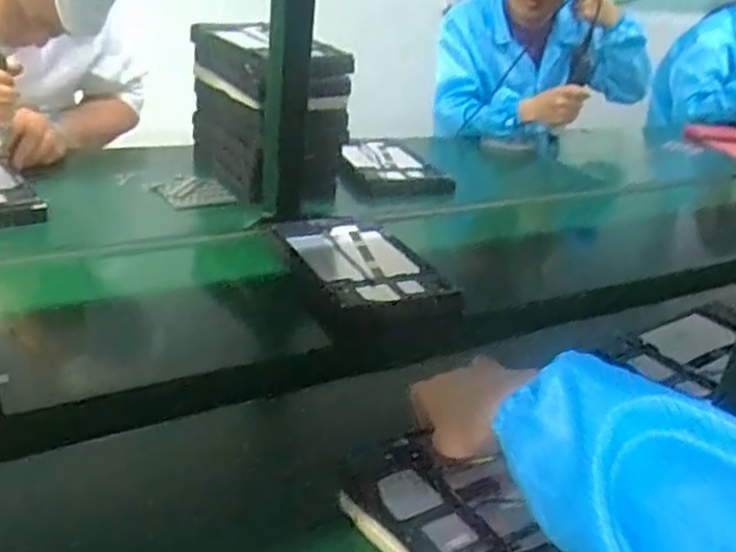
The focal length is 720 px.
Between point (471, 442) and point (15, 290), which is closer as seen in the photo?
point (471, 442)

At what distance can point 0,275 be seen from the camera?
110.0cm

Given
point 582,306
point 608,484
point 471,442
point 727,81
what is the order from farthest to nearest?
point 727,81, point 582,306, point 471,442, point 608,484

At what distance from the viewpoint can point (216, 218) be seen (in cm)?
109.7

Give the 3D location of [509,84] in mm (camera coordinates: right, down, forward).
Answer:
(303, -411, 1544)

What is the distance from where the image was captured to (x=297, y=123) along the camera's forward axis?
0.943 m

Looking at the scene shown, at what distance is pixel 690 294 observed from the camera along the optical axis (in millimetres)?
788

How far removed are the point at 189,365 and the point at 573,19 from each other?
112.0 centimetres

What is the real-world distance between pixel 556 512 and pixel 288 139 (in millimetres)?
663

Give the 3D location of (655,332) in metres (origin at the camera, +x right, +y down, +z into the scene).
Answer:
(0.339, 0.067, 0.846)

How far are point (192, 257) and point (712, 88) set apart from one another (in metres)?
1.555

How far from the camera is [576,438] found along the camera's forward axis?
399 millimetres

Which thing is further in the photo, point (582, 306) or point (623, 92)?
point (623, 92)

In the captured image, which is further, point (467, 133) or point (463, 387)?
point (467, 133)

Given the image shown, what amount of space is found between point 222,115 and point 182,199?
0.157m

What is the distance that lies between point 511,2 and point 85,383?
3.786 ft

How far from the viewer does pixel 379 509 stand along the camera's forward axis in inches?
20.15

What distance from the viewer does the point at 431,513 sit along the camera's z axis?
1.673ft

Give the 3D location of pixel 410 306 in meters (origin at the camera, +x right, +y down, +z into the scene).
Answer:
(0.047, 0.034, 0.792)

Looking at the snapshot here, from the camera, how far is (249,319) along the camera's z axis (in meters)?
1.159

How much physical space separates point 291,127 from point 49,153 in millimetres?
409

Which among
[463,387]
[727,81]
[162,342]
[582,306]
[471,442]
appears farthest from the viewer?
[727,81]

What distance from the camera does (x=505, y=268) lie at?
1567 millimetres
